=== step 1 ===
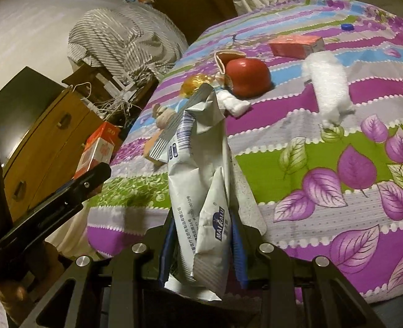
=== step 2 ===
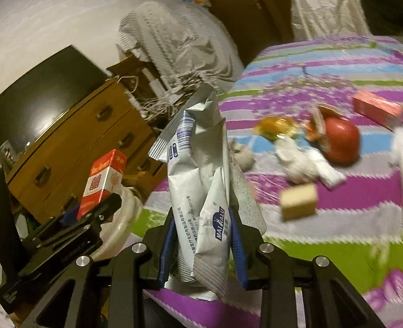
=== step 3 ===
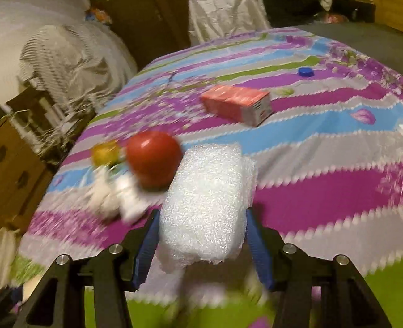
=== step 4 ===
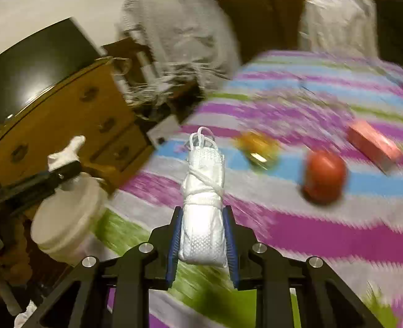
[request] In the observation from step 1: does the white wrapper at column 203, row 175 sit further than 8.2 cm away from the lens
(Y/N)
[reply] Y
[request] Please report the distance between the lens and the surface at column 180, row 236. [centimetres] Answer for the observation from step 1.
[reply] The surface at column 180, row 236 sits about 9.3 cm away.
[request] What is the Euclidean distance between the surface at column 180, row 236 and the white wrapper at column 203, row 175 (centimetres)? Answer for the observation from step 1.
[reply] approx 3.7 cm
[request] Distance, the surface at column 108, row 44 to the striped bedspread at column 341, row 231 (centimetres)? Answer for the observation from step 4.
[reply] About 161.4 cm, straight-line.
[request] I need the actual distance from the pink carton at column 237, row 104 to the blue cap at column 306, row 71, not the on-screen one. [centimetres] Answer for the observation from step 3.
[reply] Close to 22.1 cm.
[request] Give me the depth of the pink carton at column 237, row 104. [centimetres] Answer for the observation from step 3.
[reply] Depth: 27.7 cm.
